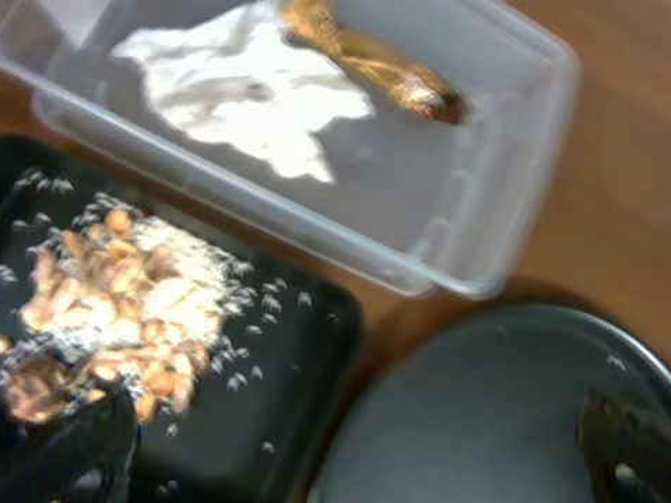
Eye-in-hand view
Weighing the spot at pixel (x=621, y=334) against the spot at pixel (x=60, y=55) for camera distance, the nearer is the spot at pixel (x=60, y=55).
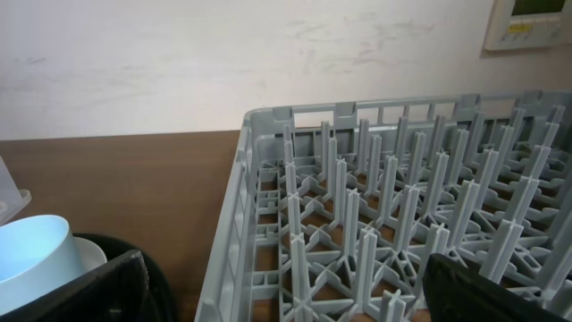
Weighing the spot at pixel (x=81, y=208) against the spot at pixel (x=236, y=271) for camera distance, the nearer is the spot at pixel (x=236, y=271).
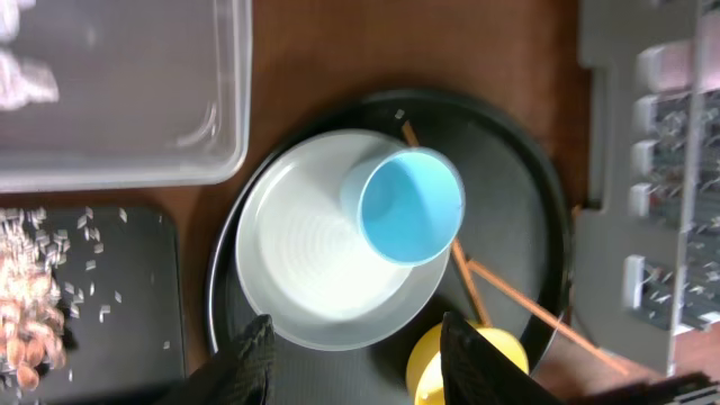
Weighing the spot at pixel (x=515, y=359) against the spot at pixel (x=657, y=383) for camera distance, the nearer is the spot at pixel (x=515, y=359).
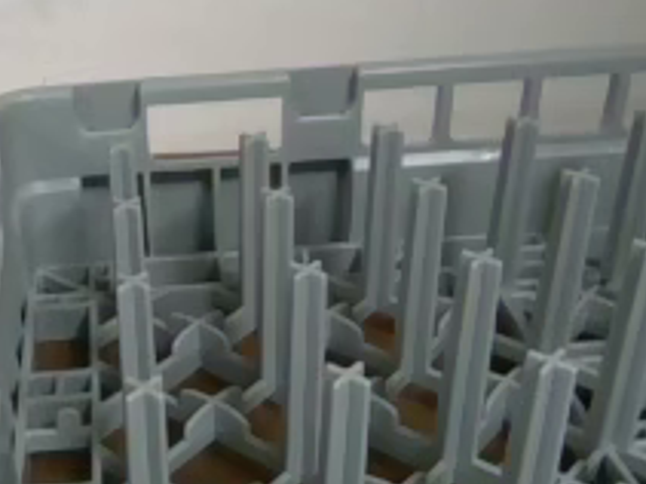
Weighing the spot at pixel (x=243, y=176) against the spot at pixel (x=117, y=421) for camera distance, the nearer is the spot at pixel (x=117, y=421).
